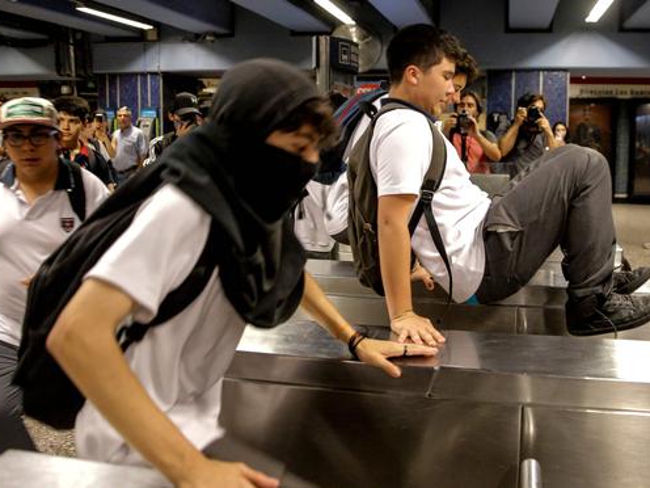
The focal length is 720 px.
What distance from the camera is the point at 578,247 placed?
2256 mm

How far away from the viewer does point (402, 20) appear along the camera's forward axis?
10.4 m

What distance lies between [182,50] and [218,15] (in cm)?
120

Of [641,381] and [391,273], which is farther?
[391,273]

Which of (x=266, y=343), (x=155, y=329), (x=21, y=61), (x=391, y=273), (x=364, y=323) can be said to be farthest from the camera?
(x=21, y=61)

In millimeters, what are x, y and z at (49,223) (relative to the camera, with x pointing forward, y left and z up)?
(2128, 806, 59)

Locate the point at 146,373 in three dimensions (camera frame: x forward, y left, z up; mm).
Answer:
(1084, 267, -193)

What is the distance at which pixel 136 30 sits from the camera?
12646 millimetres

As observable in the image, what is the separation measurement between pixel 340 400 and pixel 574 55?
10756 mm

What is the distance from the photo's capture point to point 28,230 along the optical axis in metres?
2.09

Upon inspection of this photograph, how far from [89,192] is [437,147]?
1.07 m

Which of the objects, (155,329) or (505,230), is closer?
(155,329)

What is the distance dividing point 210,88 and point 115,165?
699 centimetres

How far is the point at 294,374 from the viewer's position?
5.42 ft

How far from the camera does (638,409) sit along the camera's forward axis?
1.47 metres

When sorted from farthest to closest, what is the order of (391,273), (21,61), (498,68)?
1. (21,61)
2. (498,68)
3. (391,273)

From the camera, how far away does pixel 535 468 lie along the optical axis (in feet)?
4.79

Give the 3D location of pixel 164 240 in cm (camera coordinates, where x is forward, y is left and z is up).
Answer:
(96, 21, 0)

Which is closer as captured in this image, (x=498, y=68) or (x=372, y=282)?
(x=372, y=282)

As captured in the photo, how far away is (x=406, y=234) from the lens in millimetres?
2103

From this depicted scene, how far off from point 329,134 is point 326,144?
56mm

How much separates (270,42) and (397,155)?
34.2 ft

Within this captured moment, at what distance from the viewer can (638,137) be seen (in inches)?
569
